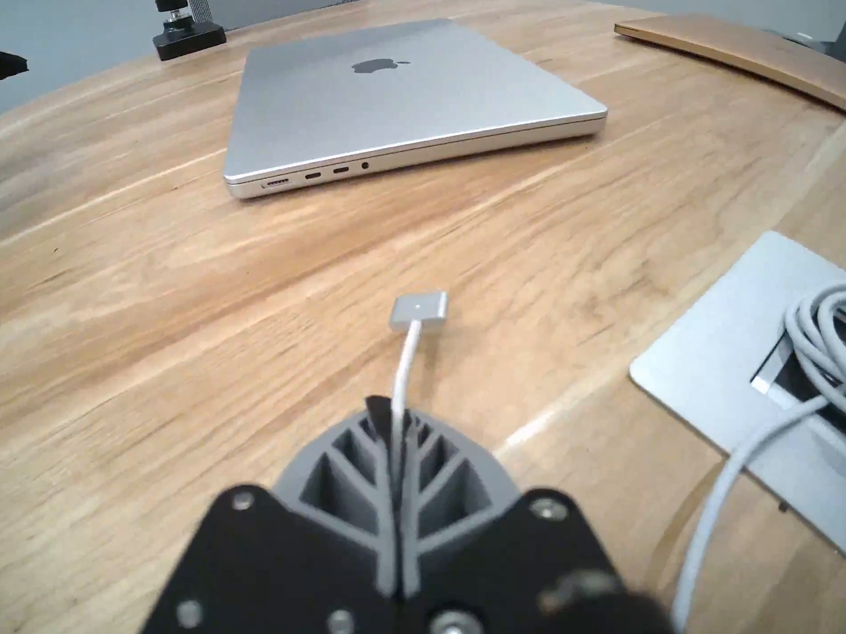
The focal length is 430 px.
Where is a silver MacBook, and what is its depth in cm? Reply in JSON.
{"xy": [373, 99], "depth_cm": 27.9}
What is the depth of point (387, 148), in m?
0.224
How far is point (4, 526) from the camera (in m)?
0.108
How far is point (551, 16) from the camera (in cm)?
51.7
